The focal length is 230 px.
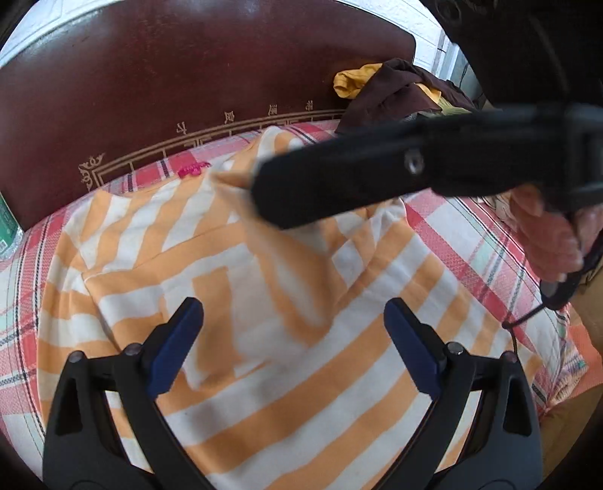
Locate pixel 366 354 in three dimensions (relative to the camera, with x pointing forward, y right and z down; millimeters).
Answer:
(151, 54, 84)

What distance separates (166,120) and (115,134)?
7.4 centimetres

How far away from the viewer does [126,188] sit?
0.764 ft

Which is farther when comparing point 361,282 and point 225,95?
point 225,95

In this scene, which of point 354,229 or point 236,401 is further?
point 354,229

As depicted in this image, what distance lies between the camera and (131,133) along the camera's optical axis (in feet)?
0.751

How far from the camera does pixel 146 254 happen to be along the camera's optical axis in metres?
0.177

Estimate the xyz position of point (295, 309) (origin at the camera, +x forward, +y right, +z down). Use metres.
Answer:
(0.167, 0.002, 0.051)

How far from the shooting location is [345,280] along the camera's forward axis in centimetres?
18.7

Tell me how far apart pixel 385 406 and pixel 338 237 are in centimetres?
15.2

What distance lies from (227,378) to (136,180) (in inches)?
10.10

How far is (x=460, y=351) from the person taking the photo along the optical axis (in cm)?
6.4

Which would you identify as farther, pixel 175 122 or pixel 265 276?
pixel 175 122

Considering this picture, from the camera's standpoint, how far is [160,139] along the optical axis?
0.861 feet

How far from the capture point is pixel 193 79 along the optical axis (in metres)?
0.231

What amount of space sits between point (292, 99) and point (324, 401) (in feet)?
1.321

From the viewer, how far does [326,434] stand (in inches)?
4.41

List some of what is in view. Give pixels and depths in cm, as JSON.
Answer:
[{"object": "dark brown headboard", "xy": [188, 75], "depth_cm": 22.3}, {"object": "orange-and-white striped garment", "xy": [302, 377], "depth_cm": 13.7}]
